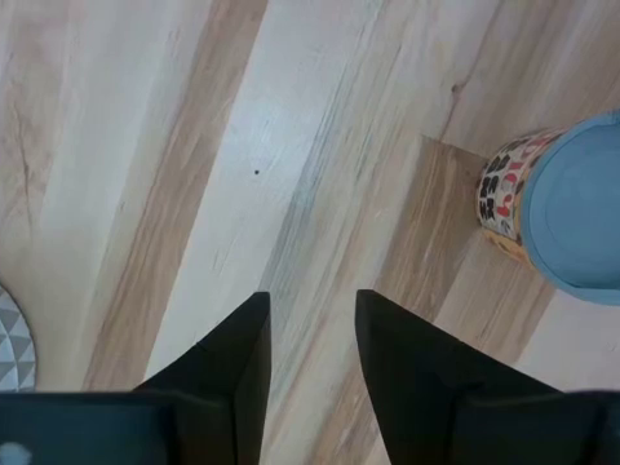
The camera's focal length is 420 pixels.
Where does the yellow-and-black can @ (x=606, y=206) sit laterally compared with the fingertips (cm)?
10.2 centimeters right or so.
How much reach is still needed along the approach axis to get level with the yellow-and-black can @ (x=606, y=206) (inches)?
Something like 1.5 inches.
